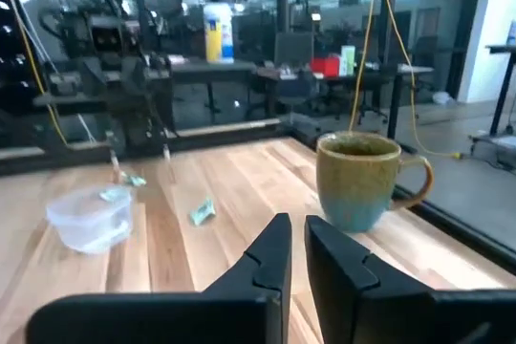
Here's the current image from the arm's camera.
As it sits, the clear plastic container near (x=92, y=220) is 5 cm tall.
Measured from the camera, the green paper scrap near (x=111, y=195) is 41 cm away.
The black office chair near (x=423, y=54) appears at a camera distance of 442 cm.
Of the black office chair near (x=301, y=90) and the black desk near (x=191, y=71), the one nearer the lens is the black desk.
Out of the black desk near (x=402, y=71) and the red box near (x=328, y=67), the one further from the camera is the black desk.
